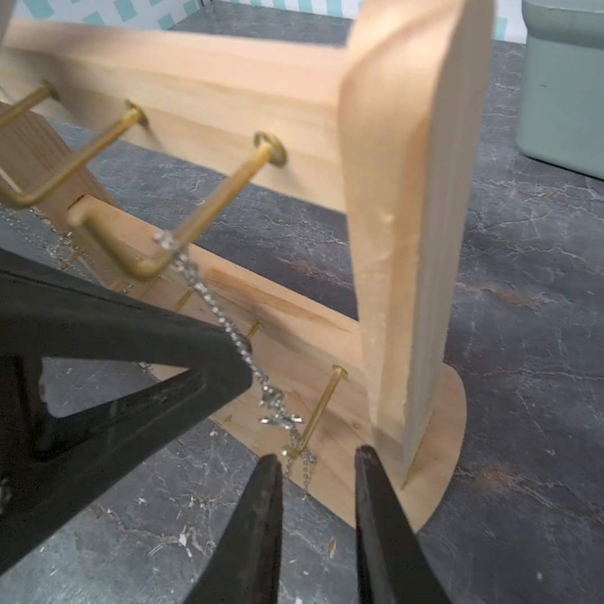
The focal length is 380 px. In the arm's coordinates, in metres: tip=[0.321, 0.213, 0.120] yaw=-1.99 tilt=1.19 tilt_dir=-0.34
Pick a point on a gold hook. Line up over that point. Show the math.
Gold hook: pixel (265, 140)
Going straight down, the gripper lands at: (359, 549)
Offset right in the image: about 0.003 m
Offset up in the image: about 0.035 m
Image right, in the arm's axes = (cos(yaw), sin(yaw)) = (cos(-1.99), sin(-1.99)) = (-0.407, -0.913)
Image up, in the arm's axes = (-sin(yaw), cos(yaw)) = (0.913, -0.407)
Move = offset right * image right + offset up * image up = 0.003 * (-0.407, -0.913) + 0.035 * (0.913, -0.407) = (0.031, -0.017) m
New position = tip + move = (0.321, 0.213) + (0.031, -0.017) = (0.352, 0.196) m
Distance to move = sqrt(0.031^2 + (-0.017)^2) = 0.035 m
Lined up already (within 0.02 m)? 0.035 >= 0.02, so no
